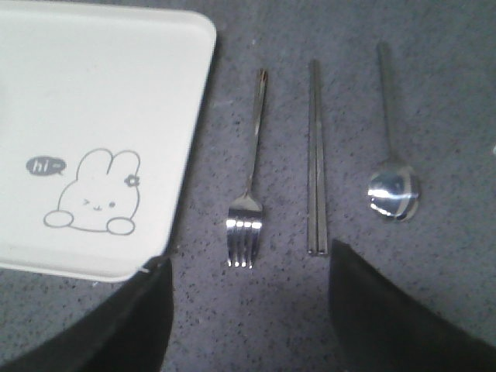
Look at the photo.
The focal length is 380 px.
Prompt: In this camera frame, is the cream tray at pixel 156,93 above or below where the gripper is pointing, i.e. should it move up or down?
Response: The answer is up.

Prompt: Is the robot's tool lined up with the fork at pixel 246,203, allowing 0.023 metres of error?
Response: No.

Prompt: Exercise: find the lateral displacement from the fingertips to the cream tray at pixel 156,93.
Response: It's 0.083 metres to the left.

Prompt: For alignment with the spoon at pixel 393,187, what lateral step should the arm take?
Response: Looks like 0.107 metres to the right.

Prompt: Project the fingertip-to-cream tray at pixel 156,93 vector onto the approach axis: how long is it?
Response: 0.241 metres.

